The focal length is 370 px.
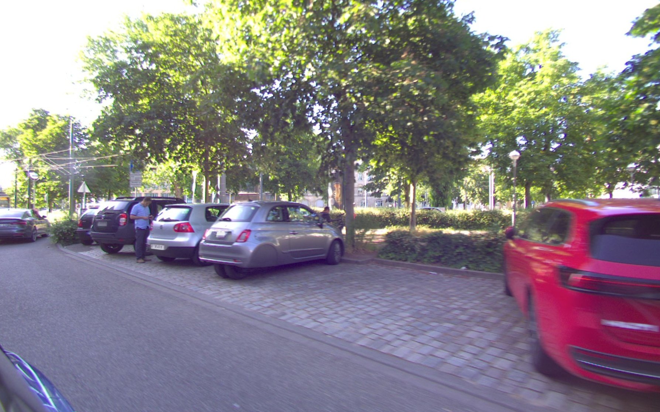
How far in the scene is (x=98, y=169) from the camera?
49663mm

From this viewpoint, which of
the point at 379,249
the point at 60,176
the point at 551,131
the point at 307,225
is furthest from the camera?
the point at 60,176

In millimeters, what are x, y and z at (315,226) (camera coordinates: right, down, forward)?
(-326, 443, 8102)

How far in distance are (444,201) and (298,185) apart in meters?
17.2

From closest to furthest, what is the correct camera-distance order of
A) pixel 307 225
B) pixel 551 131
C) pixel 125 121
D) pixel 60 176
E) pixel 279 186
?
1. pixel 307 225
2. pixel 125 121
3. pixel 551 131
4. pixel 279 186
5. pixel 60 176

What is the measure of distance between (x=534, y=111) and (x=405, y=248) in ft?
69.5

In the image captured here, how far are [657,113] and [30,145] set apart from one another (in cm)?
5737

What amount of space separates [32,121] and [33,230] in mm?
49823

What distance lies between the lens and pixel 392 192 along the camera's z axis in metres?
22.8

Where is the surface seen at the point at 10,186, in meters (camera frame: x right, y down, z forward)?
(-50.34, -3.00, 58.30)

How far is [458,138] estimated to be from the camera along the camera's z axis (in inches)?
377

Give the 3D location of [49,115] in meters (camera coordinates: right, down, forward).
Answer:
(-39.88, -12.50, 52.40)

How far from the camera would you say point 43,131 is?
51.1m

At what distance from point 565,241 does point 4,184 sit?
80.3m

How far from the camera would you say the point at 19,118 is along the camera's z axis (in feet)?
187

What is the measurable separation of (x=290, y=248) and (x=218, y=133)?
669 cm

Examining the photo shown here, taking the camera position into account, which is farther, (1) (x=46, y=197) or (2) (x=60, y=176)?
(2) (x=60, y=176)

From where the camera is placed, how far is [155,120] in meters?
12.9

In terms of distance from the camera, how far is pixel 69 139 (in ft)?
154

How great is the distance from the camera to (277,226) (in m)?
7.28

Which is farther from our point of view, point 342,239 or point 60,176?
point 60,176

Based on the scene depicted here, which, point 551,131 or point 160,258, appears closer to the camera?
point 160,258

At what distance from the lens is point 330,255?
844 centimetres
